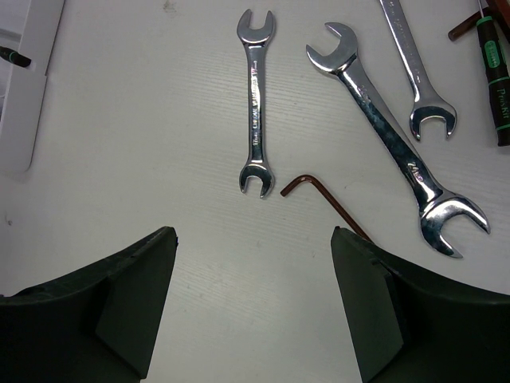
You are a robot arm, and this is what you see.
From the camera's view, to sweep the small wrench @ (429, 105) away from the gripper, do you sweep to the right?
yes

To look directly at the stored screwdriver @ (496, 72), should a person facing the camera head-on turn left or right?
left

